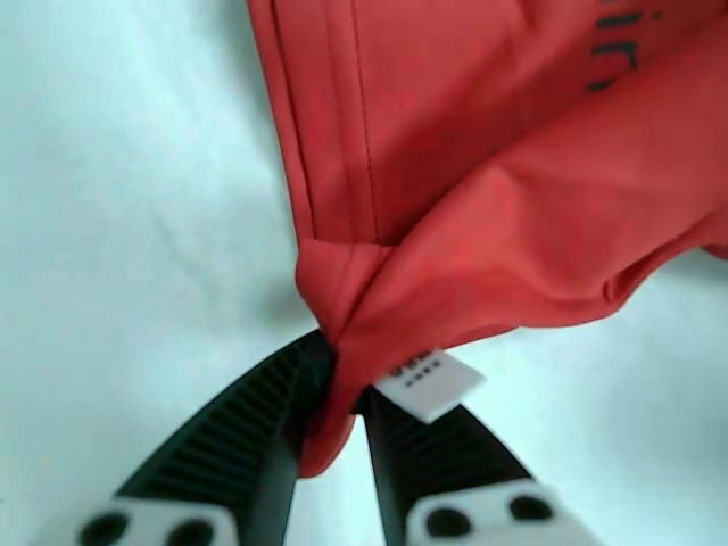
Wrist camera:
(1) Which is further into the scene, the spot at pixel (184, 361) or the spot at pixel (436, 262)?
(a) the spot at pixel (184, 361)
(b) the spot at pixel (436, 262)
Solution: a
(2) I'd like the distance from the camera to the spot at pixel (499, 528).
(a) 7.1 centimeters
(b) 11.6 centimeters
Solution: a
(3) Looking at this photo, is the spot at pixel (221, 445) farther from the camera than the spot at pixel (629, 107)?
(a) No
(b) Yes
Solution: a
